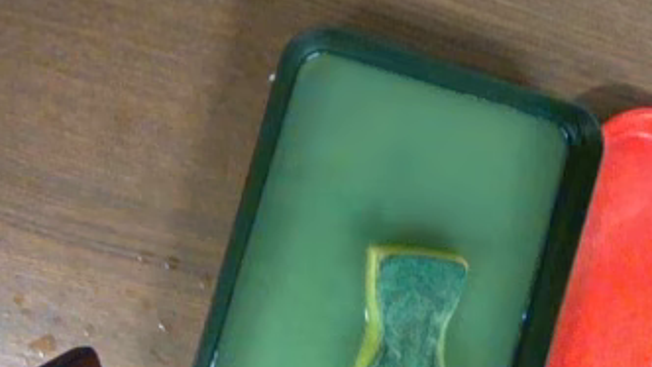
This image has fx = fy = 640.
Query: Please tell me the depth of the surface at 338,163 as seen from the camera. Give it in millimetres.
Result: 380 millimetres.
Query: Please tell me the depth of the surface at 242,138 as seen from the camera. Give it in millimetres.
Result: 386 millimetres.
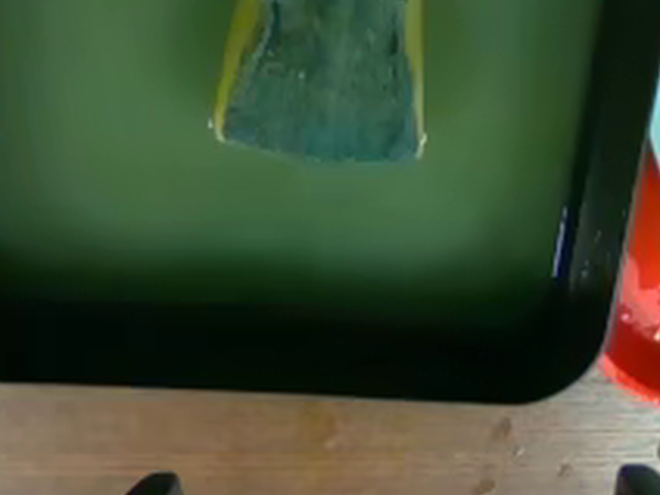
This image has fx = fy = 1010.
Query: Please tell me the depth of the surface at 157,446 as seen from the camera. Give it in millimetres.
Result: 338 millimetres.
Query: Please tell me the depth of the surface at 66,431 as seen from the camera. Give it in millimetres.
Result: 335 millimetres.
